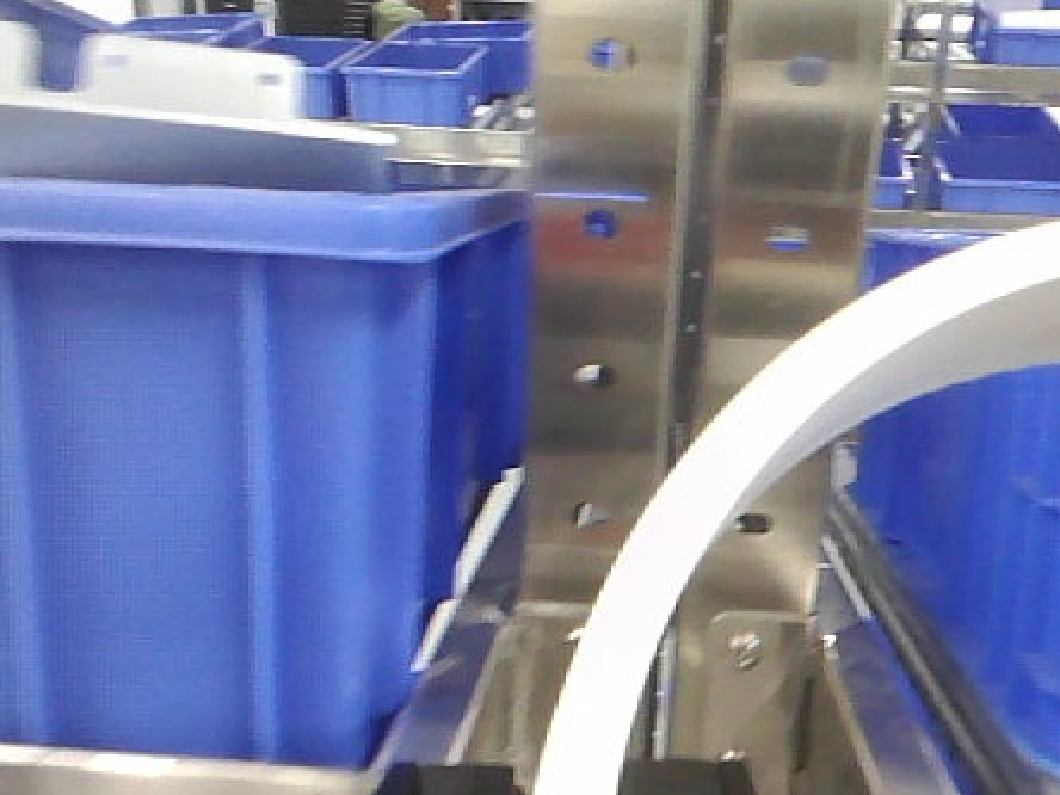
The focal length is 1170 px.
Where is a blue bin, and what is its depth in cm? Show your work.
Location: (134, 490)
Edges: (153, 750), (169, 187)
Size in pixels = sqrt((169 - 153)**2 + (750 - 187)**2) = 563 px
Real size ~ 15.6 cm
Distance from the camera = focal length * real size / size in pixels = 1170 * 15.6 / 563 = 32.4 cm
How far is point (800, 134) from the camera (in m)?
0.342
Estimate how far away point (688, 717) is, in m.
0.428
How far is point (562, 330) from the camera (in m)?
0.374
